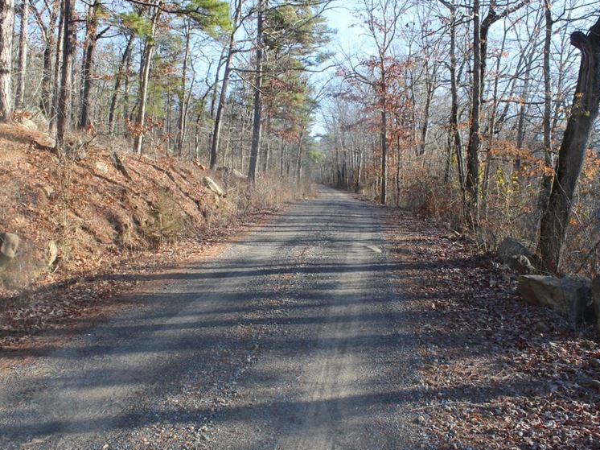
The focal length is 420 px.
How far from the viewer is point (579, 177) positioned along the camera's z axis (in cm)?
749

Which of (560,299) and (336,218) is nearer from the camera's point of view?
(560,299)

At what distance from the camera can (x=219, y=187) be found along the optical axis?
16.3 meters

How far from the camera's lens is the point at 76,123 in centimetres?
1542

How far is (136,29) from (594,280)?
13.9 metres

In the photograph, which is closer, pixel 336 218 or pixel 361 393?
pixel 361 393

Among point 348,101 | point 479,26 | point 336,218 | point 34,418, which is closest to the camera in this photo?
point 34,418

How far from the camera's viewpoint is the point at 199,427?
3.41 m

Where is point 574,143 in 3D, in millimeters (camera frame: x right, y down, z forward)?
(4936, -1458, 7555)

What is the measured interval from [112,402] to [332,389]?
2038mm

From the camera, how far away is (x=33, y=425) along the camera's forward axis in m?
3.31

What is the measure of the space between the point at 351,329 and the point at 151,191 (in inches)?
311

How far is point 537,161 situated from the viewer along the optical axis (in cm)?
1244

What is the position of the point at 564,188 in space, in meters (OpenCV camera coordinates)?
(4.77, -0.65, 7.57)

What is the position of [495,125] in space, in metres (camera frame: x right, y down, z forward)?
(7.63, -3.90, 16.43)

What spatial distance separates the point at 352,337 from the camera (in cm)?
520

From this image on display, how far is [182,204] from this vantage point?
12367 millimetres

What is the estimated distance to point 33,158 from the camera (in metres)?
8.92

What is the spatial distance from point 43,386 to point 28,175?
5923 millimetres

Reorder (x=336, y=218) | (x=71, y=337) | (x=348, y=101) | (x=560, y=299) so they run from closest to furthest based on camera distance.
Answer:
(x=71, y=337), (x=560, y=299), (x=336, y=218), (x=348, y=101)

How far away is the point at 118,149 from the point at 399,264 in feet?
30.6

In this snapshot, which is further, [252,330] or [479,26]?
[479,26]

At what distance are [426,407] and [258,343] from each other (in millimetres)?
2013
